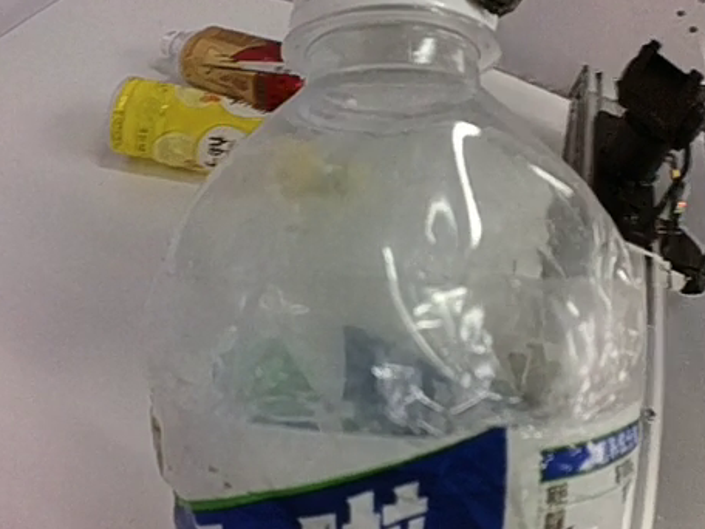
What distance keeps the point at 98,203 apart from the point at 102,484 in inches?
9.04

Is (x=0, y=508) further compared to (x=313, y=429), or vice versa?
(x=0, y=508)

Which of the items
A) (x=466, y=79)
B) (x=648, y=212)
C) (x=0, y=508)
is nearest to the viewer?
(x=466, y=79)

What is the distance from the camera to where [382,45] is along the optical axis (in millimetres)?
62

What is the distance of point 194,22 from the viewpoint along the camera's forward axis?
59.1 cm

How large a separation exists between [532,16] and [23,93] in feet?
1.996

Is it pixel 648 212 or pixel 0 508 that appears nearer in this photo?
pixel 0 508

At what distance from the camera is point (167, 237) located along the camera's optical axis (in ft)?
1.283

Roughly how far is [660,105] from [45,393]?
52.9 cm

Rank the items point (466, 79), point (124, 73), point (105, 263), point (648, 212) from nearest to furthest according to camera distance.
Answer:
point (466, 79)
point (105, 263)
point (648, 212)
point (124, 73)

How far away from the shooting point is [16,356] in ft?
1.028

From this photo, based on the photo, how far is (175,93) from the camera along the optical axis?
0.394 m

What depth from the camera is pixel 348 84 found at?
0.064 metres

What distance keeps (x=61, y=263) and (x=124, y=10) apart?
41.6 cm

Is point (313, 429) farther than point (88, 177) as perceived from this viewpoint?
No

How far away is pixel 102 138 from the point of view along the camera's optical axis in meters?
0.449

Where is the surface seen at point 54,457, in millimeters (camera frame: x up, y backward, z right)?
(-120, -279, -187)

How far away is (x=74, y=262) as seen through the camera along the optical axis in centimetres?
36.5

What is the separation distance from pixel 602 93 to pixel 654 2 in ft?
0.468

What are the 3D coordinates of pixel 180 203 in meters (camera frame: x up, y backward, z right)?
(0.049, -0.413, -0.141)

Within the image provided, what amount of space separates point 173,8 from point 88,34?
11.9 cm

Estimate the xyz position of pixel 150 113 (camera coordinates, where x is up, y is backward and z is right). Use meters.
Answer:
(0.118, -0.387, -0.162)

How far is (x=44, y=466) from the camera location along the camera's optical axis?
274 mm
